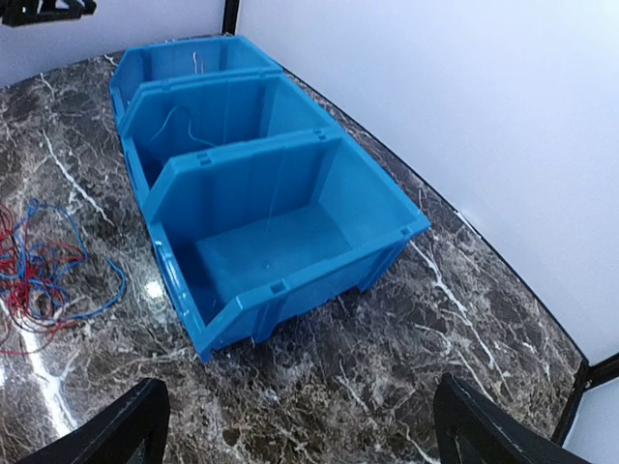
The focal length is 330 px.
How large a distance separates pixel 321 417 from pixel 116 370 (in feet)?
0.656

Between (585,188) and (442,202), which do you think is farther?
(442,202)

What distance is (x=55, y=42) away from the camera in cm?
53.8

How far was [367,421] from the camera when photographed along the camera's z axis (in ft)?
0.937

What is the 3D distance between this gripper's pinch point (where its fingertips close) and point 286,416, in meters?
0.218

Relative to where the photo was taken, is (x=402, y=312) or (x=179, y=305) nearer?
(x=179, y=305)

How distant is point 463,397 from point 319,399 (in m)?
0.247

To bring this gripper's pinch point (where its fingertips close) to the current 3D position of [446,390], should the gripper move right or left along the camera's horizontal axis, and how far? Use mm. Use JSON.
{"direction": "right", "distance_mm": 43}

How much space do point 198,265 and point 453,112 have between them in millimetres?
450

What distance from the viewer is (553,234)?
1.360 ft

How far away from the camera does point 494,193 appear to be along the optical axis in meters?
0.478

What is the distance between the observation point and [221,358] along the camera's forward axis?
0.297m

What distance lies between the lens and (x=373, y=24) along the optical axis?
1.699ft

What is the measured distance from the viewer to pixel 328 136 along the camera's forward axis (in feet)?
1.184

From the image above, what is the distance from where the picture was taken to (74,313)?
28.2cm

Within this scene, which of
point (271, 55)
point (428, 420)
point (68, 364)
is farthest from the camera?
point (271, 55)

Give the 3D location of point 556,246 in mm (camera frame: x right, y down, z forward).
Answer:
(405, 22, 416)

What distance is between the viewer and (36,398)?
0.714 feet

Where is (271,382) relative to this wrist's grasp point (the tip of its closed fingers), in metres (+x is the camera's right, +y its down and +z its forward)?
(-0.028, 0.090, 0.200)

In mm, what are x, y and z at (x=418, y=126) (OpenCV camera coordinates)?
(210, -190, 546)

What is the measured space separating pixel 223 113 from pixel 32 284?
333 millimetres

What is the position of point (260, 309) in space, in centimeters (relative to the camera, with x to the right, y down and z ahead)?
(-3.1, 6.0, 25.5)

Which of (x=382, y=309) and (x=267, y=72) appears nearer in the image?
(x=382, y=309)

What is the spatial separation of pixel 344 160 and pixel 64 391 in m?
0.385

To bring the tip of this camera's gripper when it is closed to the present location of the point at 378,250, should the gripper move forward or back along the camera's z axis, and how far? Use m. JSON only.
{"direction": "forward", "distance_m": 0.183}

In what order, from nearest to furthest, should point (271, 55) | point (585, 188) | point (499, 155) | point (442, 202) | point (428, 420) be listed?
point (428, 420) < point (585, 188) < point (499, 155) < point (442, 202) < point (271, 55)

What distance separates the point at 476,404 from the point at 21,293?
40.9 cm
